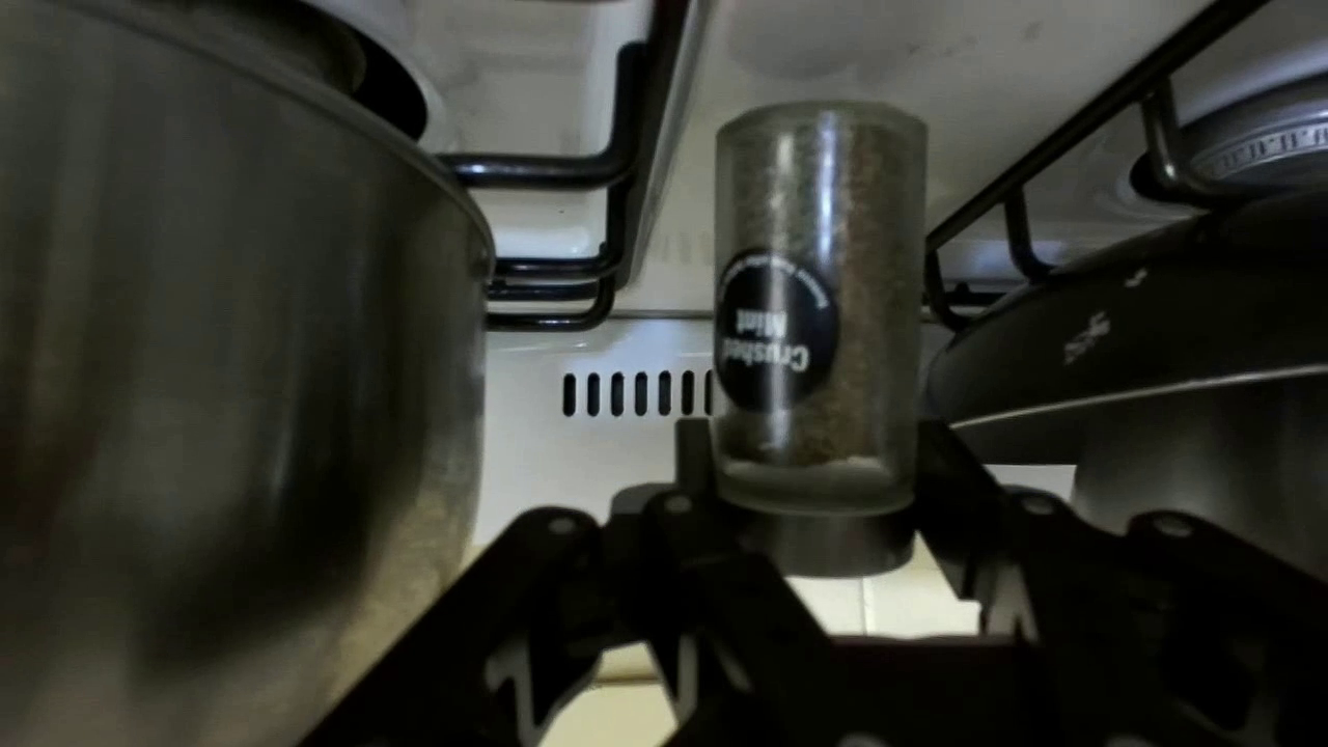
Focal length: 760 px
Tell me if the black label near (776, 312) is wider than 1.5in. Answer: No.
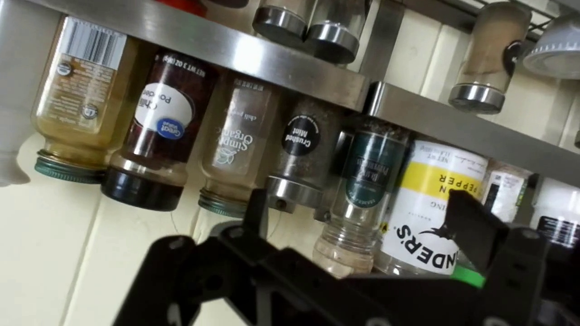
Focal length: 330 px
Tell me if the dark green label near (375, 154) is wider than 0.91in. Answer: Yes.
